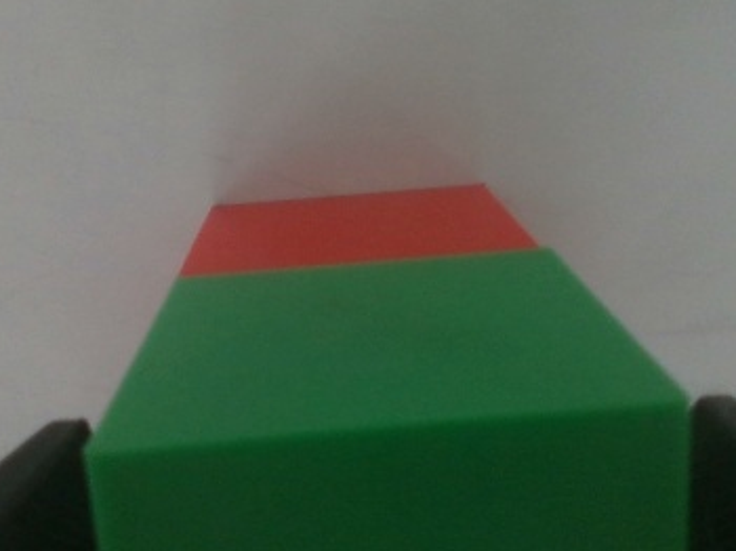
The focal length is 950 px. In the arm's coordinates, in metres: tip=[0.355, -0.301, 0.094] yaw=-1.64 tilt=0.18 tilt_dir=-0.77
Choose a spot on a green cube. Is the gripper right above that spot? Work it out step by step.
Green cube: at (392, 440)
Spot straight below the gripper: (401, 487)
Error right in the picture: about -0.004 m
Error up in the picture: about 0.020 m
Picture right, in the arm's axes = (cos(yaw), sin(yaw)) = (cos(-1.64), sin(-1.64)) = (-0.069, -0.998)
Picture up, in the arm's axes = (-sin(yaw), cos(yaw)) = (0.998, -0.069)
Move = error right * picture right + error up * picture up = -0.004 * (-0.069, -0.998) + 0.020 * (0.998, -0.069) = (0.020, 0.003) m
New position = tip + move = (0.355, -0.301) + (0.020, 0.003) = (0.375, -0.298) m
Length of the move = sqrt(0.020^2 + 0.003^2) = 0.02022 m
Lined up (within 0.02 m)? 0.02022 >= 0.02, so no
